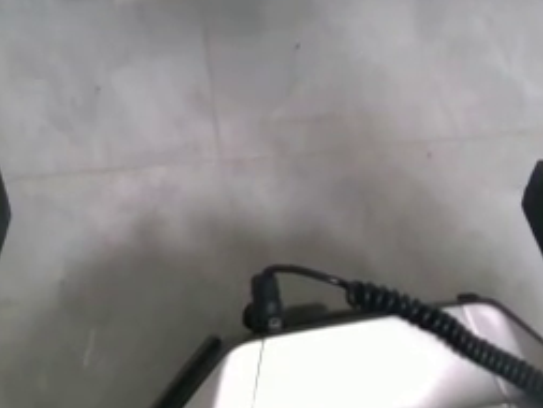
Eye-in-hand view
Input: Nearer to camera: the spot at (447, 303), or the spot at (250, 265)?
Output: spot at (447, 303)
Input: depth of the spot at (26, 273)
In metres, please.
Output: 0.738
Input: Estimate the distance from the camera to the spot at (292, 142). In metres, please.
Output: 0.841
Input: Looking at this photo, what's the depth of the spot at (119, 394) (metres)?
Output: 0.751
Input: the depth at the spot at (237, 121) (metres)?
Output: 0.825
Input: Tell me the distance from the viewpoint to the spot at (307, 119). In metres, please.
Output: 0.850
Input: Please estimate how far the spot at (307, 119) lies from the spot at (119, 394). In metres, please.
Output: 0.383
